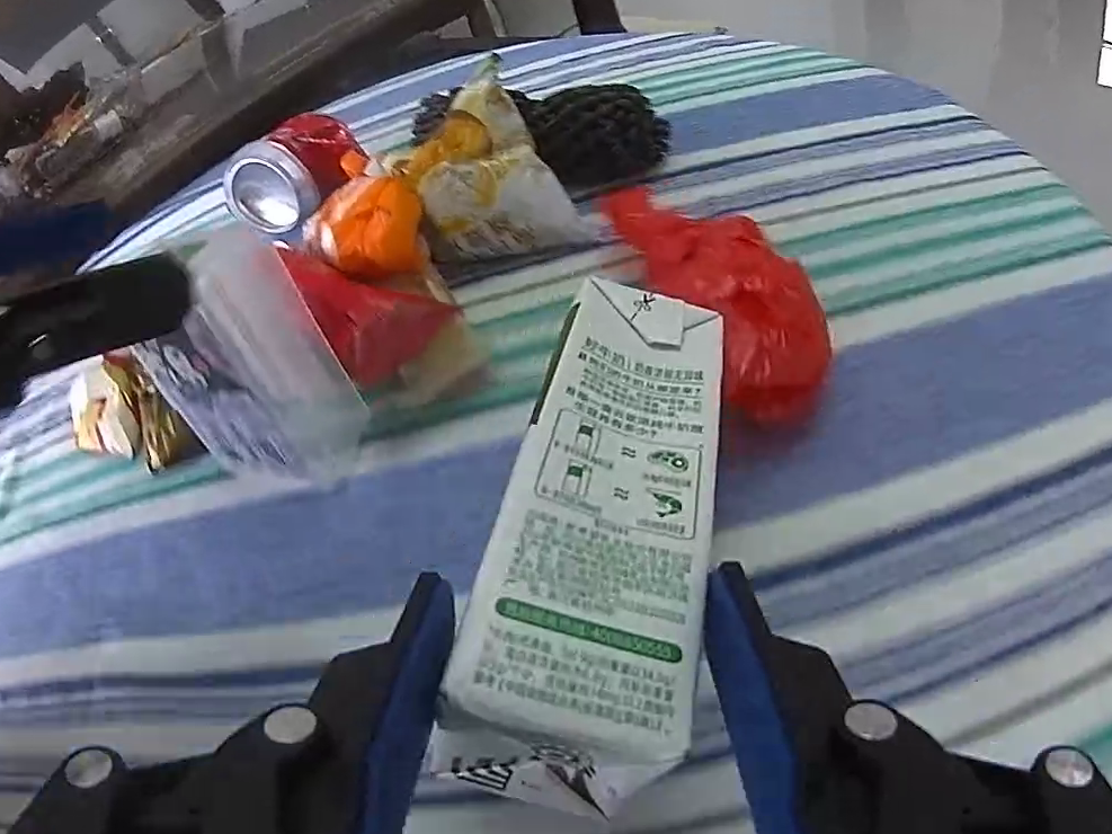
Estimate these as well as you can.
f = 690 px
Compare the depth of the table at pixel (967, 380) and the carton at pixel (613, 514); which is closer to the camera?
The carton.
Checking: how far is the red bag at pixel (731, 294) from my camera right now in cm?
19.6 centimeters.
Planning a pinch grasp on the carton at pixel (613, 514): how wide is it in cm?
4.1 centimeters.
